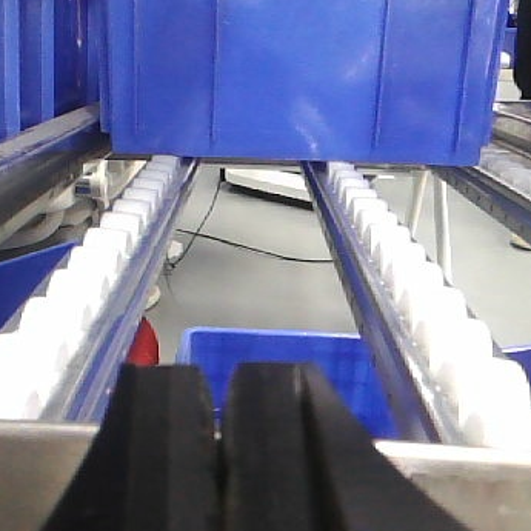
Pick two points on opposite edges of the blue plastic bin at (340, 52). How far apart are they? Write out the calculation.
Physical span ≈ 32.8 cm
Opposite edges: (101, 46), (498, 57)
Span in pixels = √((498 − 101)² + (57 − 46)²) = 397 px
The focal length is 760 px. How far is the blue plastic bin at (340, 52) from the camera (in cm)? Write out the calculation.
Distance from the camera = focal length × physical span / span in pixels = 760 × 32.8 / 397 = 62.8 cm
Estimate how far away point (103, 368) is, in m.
0.301
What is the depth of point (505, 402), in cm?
24.7
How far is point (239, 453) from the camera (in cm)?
9.0
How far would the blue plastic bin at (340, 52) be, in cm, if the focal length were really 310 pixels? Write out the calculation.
Distance from the camera = focal length × physical span / span in pixels = 310 × 32.8 / 397 = 25.6 cm
